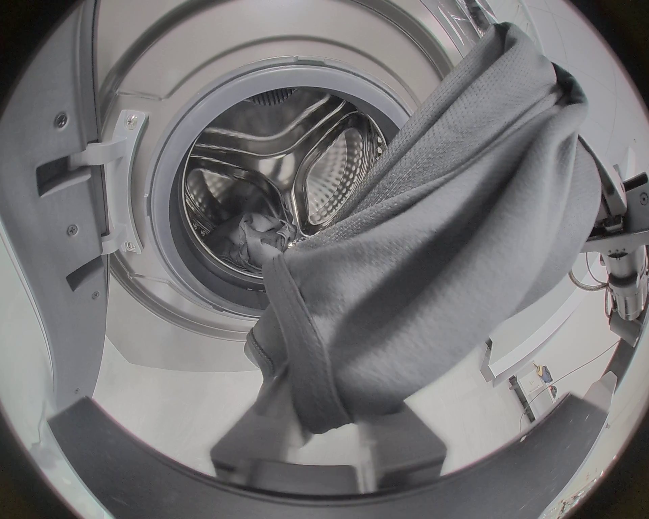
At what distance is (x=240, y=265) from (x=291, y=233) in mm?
176

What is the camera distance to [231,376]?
396 millimetres

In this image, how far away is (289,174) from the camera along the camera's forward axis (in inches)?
15.54

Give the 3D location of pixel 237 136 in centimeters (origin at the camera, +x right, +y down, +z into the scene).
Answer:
(-18.7, -26.3, 30.4)

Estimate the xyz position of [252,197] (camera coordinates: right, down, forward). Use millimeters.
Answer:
(-185, -157, 415)

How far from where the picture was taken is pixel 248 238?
30.9 centimetres

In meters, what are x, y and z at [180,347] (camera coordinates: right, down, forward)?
(-0.265, 0.163, 0.243)

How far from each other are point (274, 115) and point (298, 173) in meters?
0.147

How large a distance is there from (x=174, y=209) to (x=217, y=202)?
31.1 cm

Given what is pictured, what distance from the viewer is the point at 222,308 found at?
8.73 inches

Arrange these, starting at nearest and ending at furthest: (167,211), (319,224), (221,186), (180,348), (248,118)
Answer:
(167,211)
(180,348)
(248,118)
(221,186)
(319,224)

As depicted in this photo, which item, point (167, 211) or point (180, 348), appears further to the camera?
point (180, 348)

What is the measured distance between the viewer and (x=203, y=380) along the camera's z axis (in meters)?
0.344

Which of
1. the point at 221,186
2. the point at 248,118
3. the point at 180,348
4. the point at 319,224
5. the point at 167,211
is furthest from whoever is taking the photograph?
the point at 319,224

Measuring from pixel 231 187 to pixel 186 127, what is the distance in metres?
0.341

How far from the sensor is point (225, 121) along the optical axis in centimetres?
27.8

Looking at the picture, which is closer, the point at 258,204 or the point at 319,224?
the point at 258,204

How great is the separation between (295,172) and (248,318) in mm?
338

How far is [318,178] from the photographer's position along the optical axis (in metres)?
0.450

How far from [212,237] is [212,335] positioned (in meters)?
0.213

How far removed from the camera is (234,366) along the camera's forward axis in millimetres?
370

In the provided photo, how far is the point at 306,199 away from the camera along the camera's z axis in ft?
1.571
